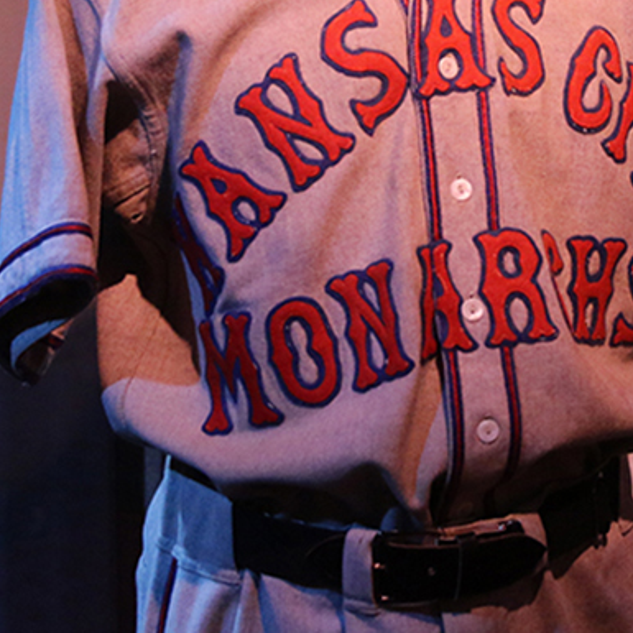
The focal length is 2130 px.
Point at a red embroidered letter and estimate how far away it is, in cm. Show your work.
Position in the image: (295, 124)
Opposite edges: (268, 69), (323, 171)
Apparent size = sqrt((323 - 268)**2 + (171 - 69)**2) = 116 px
Actual size ~ 7.5 cm
Depth = focal length * actual size / apparent size = 2130 * 7.5 / 116 = 137.7 cm
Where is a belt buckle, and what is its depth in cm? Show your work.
Position in the image: (451, 563)
Opposite edges: (372, 577), (545, 546)
Apparent size = sqrt((545 - 372)**2 + (577 - 546)**2) = 176 px
Actual size ~ 11.3 cm
Depth = focal length * actual size / apparent size = 2130 * 11.3 / 176 = 136.8 cm
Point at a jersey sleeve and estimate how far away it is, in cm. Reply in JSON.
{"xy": [48, 175], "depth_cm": 138.3}
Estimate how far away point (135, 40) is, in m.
1.398
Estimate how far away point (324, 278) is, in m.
1.382
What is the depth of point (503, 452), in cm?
136.2
